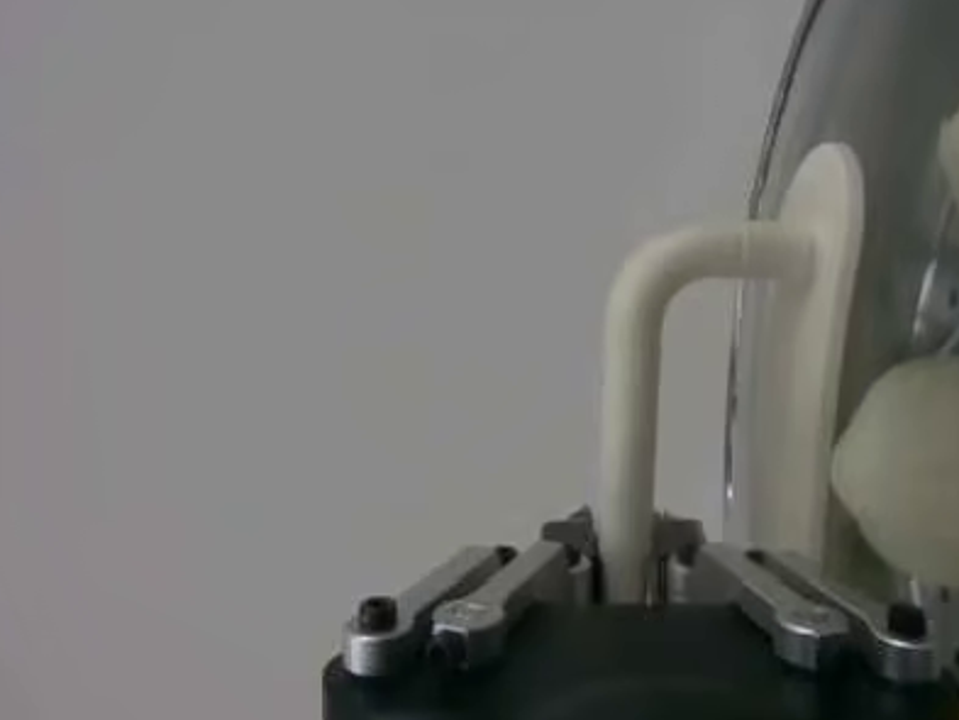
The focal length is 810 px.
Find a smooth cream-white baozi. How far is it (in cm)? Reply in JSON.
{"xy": [935, 477], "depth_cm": 23.7}
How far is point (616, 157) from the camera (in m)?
0.493
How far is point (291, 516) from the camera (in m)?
0.528
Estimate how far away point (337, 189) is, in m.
0.491
